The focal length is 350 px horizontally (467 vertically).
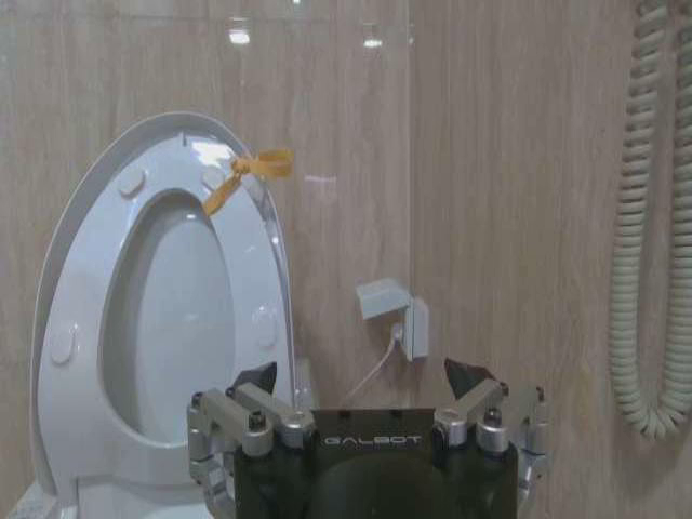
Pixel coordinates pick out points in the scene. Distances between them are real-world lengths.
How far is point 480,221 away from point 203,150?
0.465 metres

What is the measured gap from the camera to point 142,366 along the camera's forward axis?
0.577 meters

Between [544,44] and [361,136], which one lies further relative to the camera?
[361,136]

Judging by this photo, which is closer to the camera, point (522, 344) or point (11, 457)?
point (522, 344)

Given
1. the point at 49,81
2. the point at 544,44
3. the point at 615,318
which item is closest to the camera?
the point at 615,318

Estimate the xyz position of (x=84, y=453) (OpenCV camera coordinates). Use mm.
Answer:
(-399, 216, 522)

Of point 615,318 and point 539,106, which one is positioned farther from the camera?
point 539,106

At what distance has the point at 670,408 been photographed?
244 mm

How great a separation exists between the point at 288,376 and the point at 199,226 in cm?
25.5

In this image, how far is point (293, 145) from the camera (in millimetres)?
857

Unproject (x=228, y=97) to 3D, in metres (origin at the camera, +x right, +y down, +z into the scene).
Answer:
(-0.289, -0.299, 0.838)

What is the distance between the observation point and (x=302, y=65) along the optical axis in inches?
33.53

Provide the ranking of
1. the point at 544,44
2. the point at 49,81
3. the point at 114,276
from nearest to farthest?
the point at 544,44 → the point at 114,276 → the point at 49,81

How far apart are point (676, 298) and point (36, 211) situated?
1.094 meters

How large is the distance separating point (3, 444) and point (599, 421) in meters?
1.134

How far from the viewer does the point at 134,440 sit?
523 millimetres

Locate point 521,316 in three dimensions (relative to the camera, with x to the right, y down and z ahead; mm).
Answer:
(218, 50, 439)

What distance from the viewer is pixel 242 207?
57.3 centimetres

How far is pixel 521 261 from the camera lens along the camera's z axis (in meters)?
0.439

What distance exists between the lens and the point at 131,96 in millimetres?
810

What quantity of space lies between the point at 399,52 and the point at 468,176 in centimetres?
42.0

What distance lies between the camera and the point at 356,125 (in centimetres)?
87.6

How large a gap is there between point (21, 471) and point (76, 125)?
0.607m
